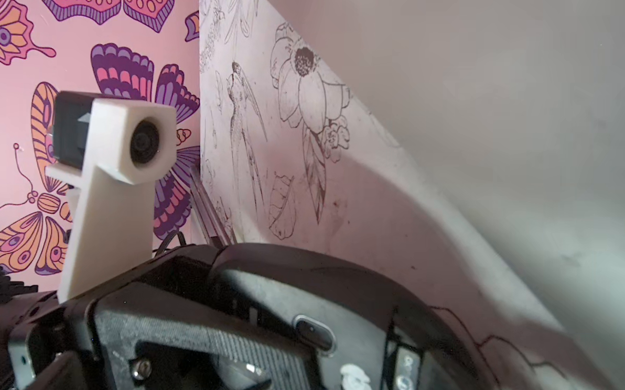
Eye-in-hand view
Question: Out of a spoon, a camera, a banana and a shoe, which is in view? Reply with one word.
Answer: Camera

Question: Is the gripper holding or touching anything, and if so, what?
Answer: Nothing that can be seen clearly.

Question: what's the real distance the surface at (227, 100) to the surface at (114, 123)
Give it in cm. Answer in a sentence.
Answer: The distance separating the surface at (227, 100) and the surface at (114, 123) is roughly 22.8 cm.

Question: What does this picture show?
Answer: A close view of black gripper hardware and a small camera on a white mount, in front of a pink butterfly-patterned surface and a pale surface with line drawings of flowers and a bird.

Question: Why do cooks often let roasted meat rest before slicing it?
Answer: Resting helps the meat keep more of its juices when it is cut.

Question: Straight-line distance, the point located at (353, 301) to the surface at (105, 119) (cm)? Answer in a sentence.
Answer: The direct distance between the point located at (353, 301) and the surface at (105, 119) works out to 11.1 cm.

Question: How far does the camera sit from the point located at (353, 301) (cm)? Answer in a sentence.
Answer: In camera coordinates, the point located at (353, 301) has a depth of 11.4 cm.

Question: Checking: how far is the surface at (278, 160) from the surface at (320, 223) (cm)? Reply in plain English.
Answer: Straight-line distance, the surface at (278, 160) to the surface at (320, 223): 6.4 cm.

